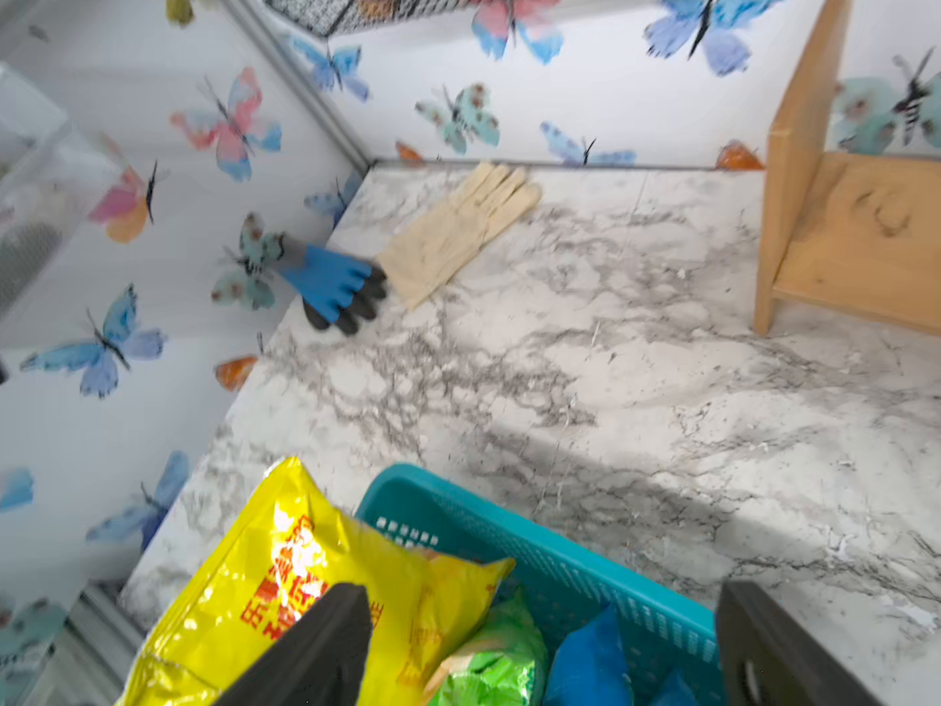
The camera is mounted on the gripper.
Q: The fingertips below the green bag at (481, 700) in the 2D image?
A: no
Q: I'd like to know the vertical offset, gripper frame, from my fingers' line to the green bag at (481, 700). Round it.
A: down 0.15 metres
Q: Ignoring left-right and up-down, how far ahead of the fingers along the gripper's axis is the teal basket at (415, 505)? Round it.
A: 0.24 metres
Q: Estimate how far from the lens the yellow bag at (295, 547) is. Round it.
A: 0.20 metres
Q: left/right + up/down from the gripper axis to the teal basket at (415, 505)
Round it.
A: left 0.11 metres / down 0.20 metres
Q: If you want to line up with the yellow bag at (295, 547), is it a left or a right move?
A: left
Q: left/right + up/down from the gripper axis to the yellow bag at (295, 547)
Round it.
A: left 0.11 metres / down 0.08 metres
